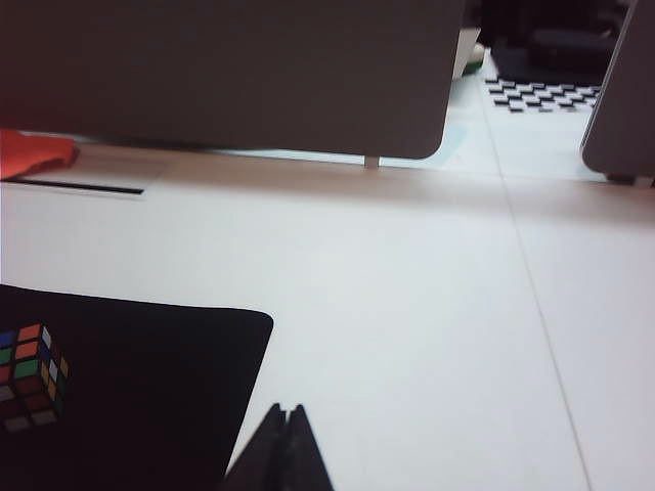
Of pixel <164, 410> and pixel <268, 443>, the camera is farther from pixel <164, 410>.
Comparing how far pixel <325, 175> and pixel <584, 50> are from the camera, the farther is pixel <584, 50>.
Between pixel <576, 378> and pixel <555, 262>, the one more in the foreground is pixel <576, 378>.
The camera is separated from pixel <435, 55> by 61 centimetres.
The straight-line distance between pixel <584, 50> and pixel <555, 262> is 80 centimetres.
